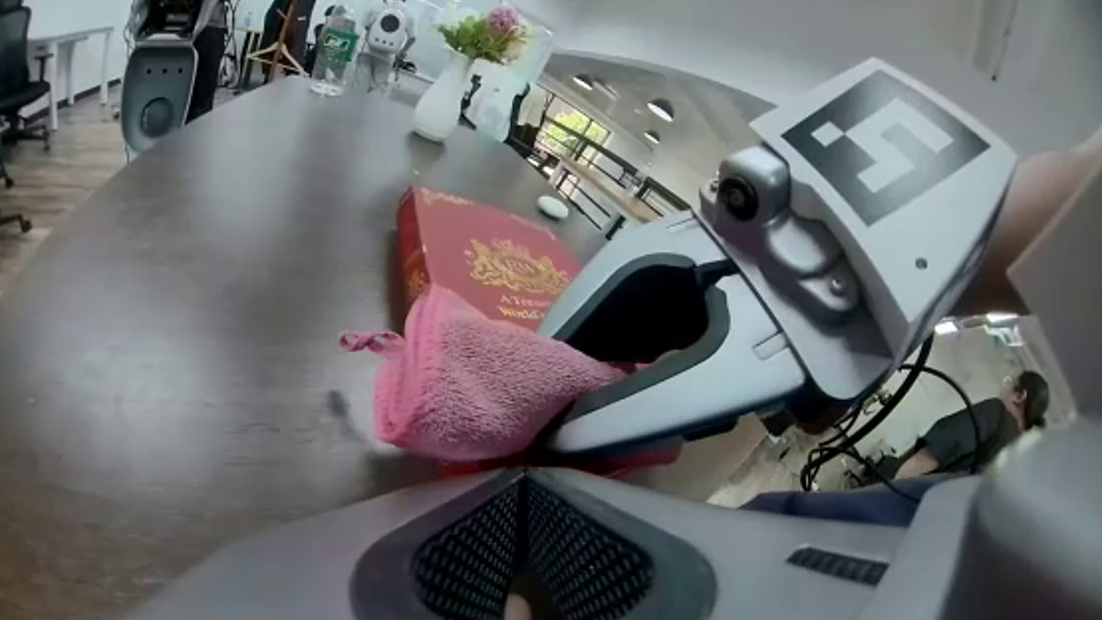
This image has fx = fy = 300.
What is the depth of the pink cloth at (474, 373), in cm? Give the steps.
Actual size ≈ 5.6 cm
Endpoints: (435, 457), (499, 320)
Size in pixels = √((499 - 435)² + (457 - 320)²) = 151 px
Distance = focal length · actual size / size in pixels = 300 · 5.6 / 151 = 11.1 cm
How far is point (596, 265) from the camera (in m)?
0.15
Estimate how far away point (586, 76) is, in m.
4.18
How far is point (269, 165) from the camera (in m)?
0.25
